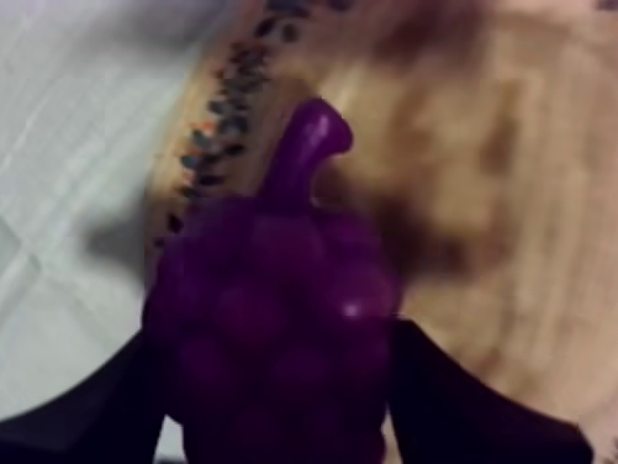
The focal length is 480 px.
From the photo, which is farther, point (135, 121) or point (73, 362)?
point (73, 362)

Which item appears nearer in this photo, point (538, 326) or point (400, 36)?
point (400, 36)

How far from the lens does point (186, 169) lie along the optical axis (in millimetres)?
188

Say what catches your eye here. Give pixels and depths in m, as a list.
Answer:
- wooden board (534, 185): 0.187 m

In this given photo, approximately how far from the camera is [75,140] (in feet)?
0.634

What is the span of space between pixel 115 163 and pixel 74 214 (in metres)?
0.032

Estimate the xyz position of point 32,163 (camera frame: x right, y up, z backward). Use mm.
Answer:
(-129, 32, -196)

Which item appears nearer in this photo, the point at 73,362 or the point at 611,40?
the point at 611,40

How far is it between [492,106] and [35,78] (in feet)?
0.668

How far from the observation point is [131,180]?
0.640 feet

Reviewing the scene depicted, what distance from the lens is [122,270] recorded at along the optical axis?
0.202 m

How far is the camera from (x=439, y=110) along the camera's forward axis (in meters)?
0.183

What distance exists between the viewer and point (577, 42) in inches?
6.76

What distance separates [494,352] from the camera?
0.201 metres

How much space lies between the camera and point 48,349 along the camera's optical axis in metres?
0.212

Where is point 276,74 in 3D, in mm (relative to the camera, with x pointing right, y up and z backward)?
(-12, 62, -181)

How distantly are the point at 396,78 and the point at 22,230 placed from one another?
184mm

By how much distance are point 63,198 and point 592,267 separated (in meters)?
0.244
